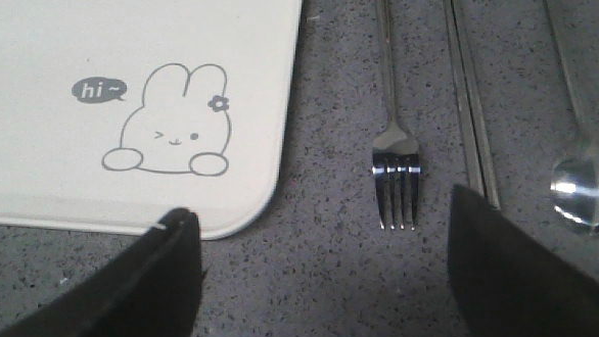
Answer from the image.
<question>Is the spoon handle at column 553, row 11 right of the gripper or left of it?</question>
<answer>Right.</answer>
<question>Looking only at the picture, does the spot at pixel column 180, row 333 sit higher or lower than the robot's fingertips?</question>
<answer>Lower.</answer>
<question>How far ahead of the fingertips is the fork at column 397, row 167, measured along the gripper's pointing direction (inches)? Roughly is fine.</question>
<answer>5 in.</answer>
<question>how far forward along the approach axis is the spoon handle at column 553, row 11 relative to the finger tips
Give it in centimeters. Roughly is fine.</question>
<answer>21 cm.</answer>
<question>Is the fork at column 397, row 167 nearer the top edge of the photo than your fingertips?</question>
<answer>Yes.</answer>
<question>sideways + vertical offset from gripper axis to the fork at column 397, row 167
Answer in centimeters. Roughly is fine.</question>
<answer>Right: 4 cm, down: 5 cm.</answer>
